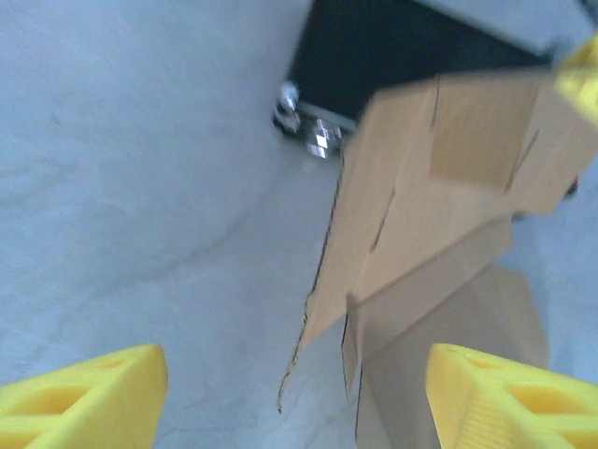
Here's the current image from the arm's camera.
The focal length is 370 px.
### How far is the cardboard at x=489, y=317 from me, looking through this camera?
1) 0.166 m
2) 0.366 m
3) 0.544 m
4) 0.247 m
2)

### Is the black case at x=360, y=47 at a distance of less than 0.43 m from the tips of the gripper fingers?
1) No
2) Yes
2)

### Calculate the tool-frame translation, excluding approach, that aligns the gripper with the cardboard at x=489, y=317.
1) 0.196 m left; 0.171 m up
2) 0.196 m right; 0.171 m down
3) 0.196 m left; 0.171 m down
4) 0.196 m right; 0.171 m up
2)

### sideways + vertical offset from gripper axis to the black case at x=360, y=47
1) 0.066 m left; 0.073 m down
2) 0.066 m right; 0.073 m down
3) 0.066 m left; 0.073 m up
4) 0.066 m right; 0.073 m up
4)

